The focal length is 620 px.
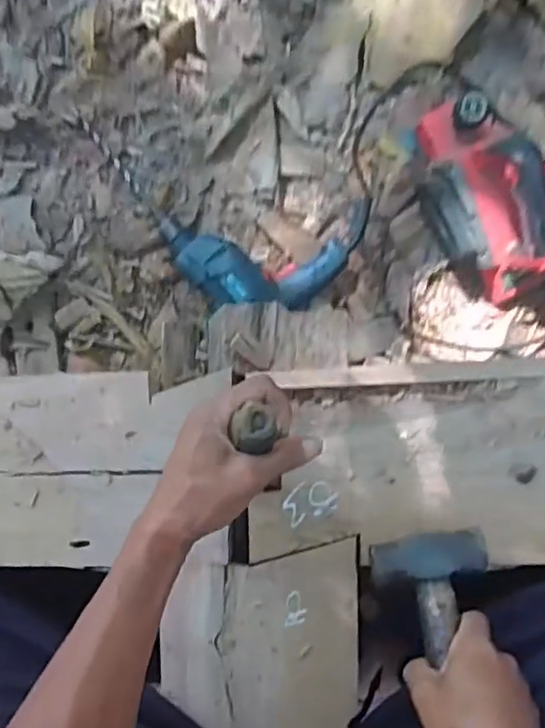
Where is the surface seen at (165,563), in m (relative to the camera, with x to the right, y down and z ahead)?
(-0.070, 0.129, 0.380)

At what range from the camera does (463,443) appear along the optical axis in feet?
1.727

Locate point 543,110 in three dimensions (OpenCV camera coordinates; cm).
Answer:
(34.8, -31.2, 94.3)

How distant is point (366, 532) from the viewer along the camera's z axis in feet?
1.697

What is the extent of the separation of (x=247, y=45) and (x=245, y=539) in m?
0.726

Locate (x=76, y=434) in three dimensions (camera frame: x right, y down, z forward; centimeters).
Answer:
(-17.4, 6.4, 53.8)

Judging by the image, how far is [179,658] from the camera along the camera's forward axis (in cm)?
49.9

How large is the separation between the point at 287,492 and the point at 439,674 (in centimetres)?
18.9

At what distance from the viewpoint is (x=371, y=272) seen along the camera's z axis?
3.043ft

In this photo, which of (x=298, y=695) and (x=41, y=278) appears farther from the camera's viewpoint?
(x=41, y=278)

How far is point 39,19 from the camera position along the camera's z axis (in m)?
0.986

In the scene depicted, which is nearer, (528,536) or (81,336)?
(528,536)

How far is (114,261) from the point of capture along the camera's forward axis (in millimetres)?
955

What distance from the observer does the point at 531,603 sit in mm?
479

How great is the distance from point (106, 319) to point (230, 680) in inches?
23.26

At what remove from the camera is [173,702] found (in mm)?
491

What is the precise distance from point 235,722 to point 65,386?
1.086ft

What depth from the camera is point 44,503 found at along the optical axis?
527mm

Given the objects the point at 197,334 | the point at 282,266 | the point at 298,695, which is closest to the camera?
the point at 298,695

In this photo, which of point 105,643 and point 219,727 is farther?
point 219,727

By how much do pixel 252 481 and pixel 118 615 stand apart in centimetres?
12.1

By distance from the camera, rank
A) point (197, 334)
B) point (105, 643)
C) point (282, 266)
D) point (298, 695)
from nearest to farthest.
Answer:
point (105, 643) < point (298, 695) < point (197, 334) < point (282, 266)

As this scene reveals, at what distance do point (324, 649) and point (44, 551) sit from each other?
0.260 metres
